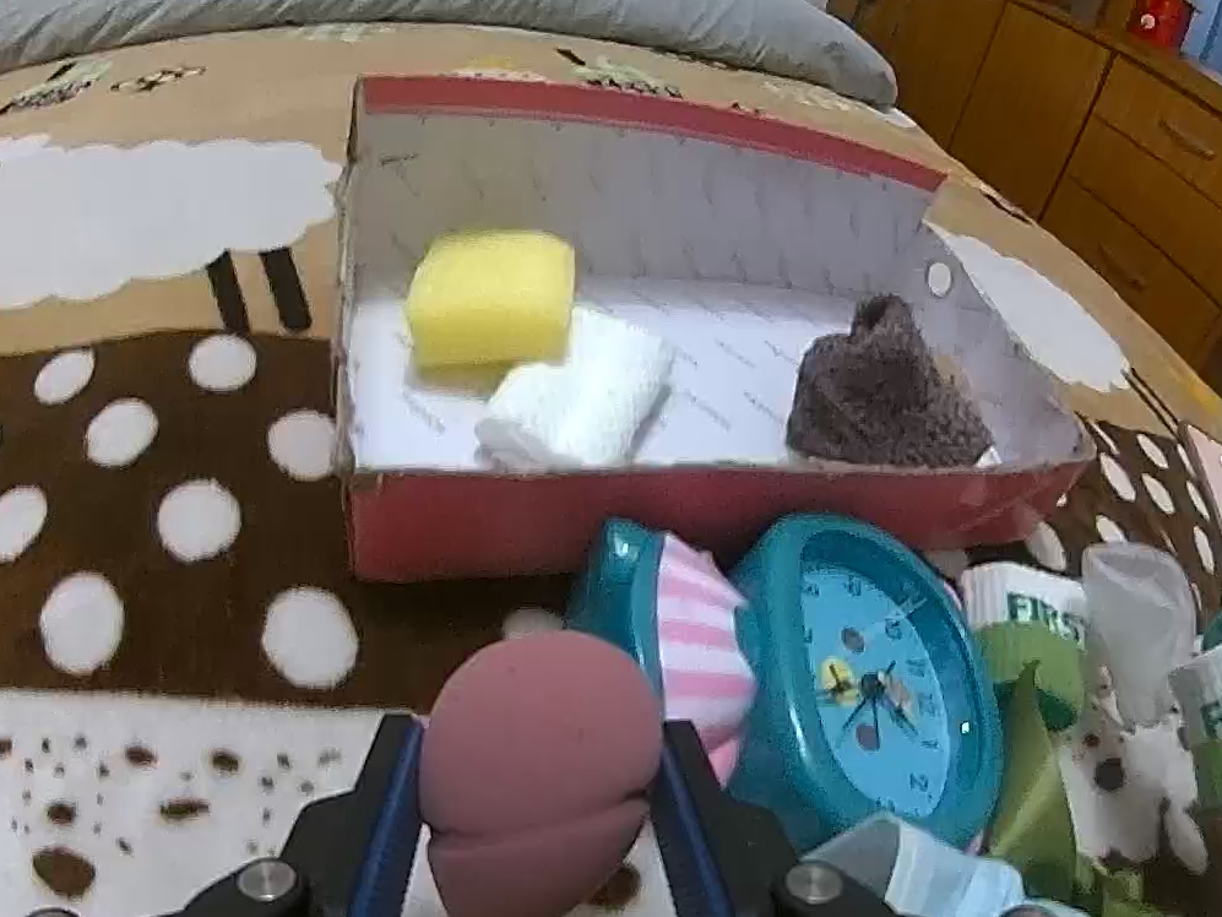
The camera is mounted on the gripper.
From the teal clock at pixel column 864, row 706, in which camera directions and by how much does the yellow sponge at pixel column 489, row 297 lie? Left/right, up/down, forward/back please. left: 4.1 inches, then up: 5.1 inches, then forward: 2.5 inches
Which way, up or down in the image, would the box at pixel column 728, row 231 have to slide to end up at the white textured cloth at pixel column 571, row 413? down
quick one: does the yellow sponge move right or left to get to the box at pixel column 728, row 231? right
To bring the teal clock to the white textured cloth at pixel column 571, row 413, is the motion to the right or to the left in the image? left
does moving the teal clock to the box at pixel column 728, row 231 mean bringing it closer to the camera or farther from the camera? farther
